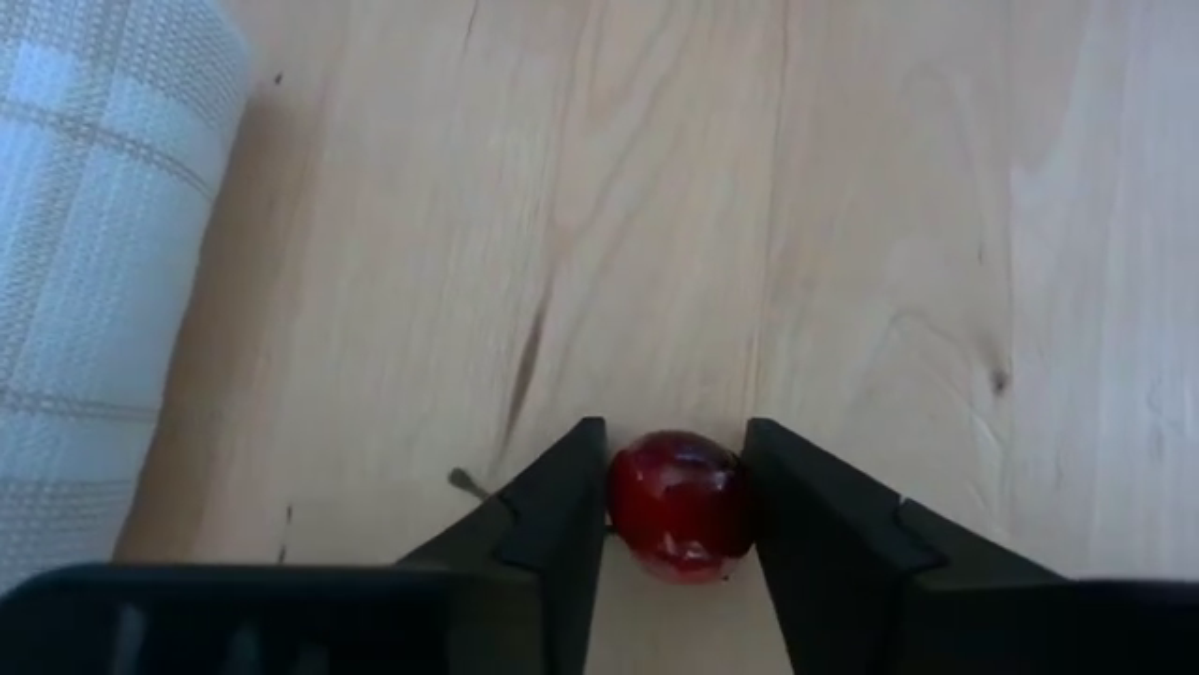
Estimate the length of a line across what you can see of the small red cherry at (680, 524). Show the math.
Actual size: about 2.2 cm
Edge pixels: (680, 432), (680, 582)
Size in the image = 582 - 432 = 150 px
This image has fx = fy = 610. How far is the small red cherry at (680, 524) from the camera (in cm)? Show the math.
Depth = focal length * actual size / size in the image = 610 * 2.2 / 150 = 8.9 cm
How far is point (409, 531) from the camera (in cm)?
9.9
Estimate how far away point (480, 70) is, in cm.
11.8
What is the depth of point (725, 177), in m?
0.114
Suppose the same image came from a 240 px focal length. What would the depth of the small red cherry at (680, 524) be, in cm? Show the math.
Depth = focal length * actual size / size in the image = 240 * 2.2 / 150 = 3.5 cm
